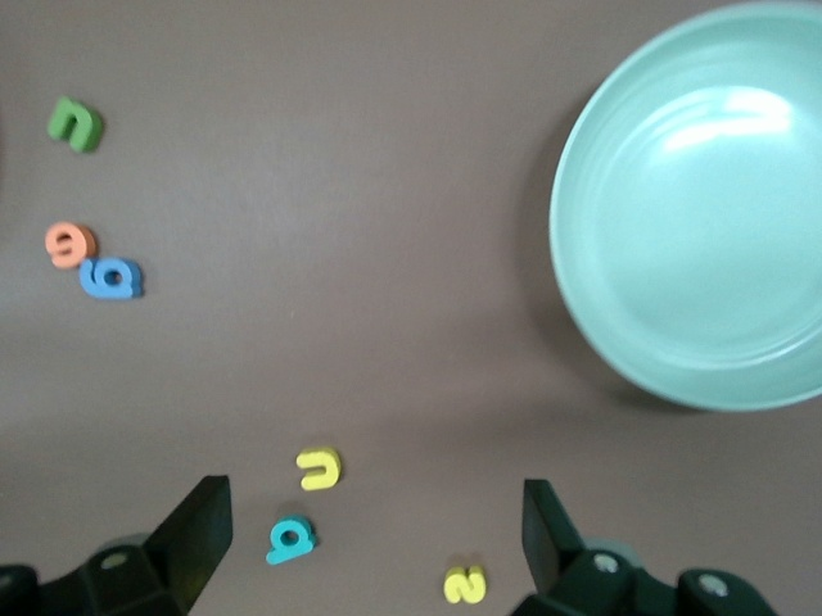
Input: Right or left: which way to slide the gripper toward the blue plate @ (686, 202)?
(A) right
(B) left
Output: (A) right
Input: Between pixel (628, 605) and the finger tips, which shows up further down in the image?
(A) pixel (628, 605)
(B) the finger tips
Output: (A) pixel (628, 605)
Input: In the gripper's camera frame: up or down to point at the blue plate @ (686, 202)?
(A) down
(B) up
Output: (B) up
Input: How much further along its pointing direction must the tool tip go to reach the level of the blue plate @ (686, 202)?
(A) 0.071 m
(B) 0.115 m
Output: (B) 0.115 m
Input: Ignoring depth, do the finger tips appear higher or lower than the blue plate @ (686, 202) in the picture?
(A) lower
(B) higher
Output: (A) lower
